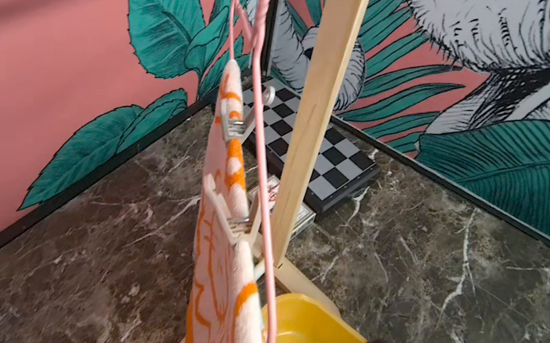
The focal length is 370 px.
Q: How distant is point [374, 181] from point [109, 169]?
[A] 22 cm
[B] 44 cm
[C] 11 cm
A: B
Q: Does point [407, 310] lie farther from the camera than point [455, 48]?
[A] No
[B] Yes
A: A
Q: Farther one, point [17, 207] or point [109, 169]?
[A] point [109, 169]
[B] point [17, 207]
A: A
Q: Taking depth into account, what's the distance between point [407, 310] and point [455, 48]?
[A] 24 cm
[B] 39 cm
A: B
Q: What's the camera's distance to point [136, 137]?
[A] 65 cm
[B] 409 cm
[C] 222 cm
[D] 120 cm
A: A
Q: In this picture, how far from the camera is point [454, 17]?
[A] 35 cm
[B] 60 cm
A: B
